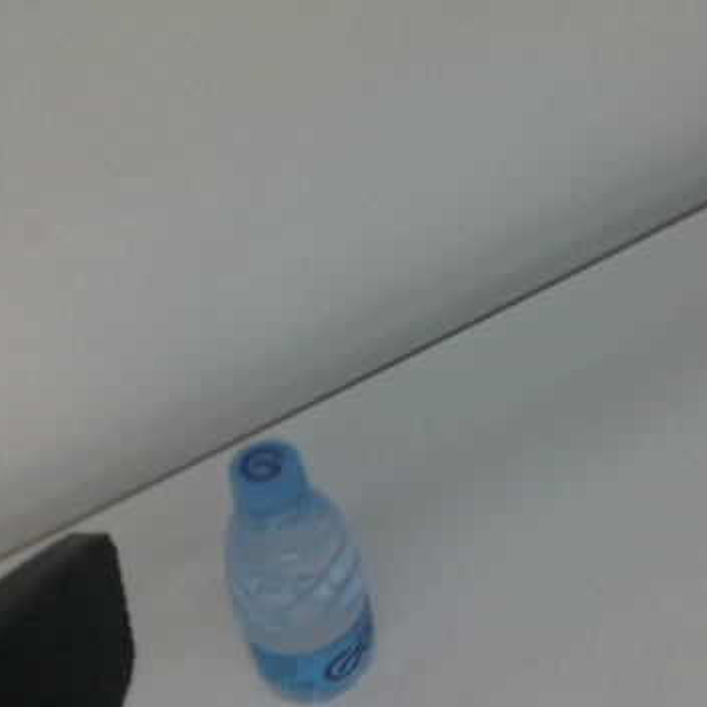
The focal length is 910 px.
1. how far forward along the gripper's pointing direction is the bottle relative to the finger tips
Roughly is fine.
approx. 26 cm
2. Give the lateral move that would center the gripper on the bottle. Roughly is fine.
left by 7 cm
